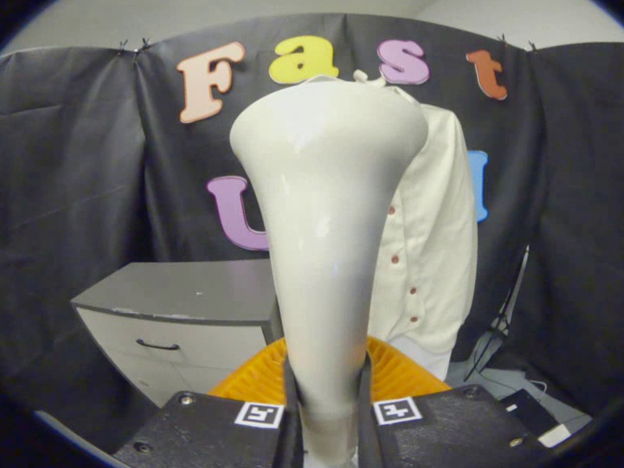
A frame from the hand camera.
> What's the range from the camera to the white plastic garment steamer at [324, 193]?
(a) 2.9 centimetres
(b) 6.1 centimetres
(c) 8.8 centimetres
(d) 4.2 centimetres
(c) 8.8 centimetres
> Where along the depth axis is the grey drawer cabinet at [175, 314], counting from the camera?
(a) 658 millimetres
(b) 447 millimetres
(b) 447 millimetres
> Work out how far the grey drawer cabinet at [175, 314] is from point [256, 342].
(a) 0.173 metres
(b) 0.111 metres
(a) 0.173 metres
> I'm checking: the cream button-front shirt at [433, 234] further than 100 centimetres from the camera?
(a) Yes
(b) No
(b) No
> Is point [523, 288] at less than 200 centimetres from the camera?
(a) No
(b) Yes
(b) Yes
